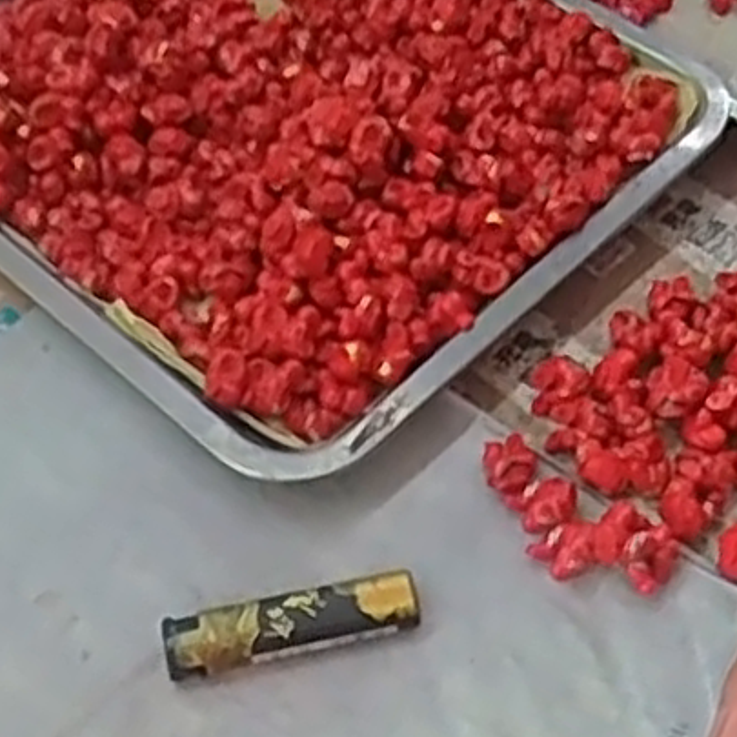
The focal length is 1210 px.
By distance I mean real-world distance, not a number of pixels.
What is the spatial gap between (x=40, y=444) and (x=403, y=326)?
135 mm

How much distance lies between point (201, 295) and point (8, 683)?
0.523ft

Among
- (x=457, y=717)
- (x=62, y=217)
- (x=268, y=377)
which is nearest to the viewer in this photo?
(x=457, y=717)

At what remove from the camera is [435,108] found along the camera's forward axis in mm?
486

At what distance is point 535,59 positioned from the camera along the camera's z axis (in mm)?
509

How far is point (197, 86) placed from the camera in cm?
50.8

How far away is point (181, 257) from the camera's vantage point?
0.468 m

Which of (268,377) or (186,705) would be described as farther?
(268,377)

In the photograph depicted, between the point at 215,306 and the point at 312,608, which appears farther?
the point at 215,306

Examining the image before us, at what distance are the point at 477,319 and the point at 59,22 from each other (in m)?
0.229

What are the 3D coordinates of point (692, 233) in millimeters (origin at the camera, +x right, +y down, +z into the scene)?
(129, -53, 479)

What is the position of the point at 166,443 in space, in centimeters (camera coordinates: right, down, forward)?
(-7.1, 2.7, 43.2)

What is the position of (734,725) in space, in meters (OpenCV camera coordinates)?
(0.082, 0.080, 0.262)

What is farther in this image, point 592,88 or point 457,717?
point 592,88

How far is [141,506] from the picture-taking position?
0.417 m

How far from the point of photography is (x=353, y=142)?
46.7 cm

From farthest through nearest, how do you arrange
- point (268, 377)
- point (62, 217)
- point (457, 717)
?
1. point (62, 217)
2. point (268, 377)
3. point (457, 717)

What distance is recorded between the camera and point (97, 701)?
374mm

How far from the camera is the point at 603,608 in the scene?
0.385m

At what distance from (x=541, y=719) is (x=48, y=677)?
0.155m

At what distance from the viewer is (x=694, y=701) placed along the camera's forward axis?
0.364m

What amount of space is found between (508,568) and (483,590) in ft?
0.038
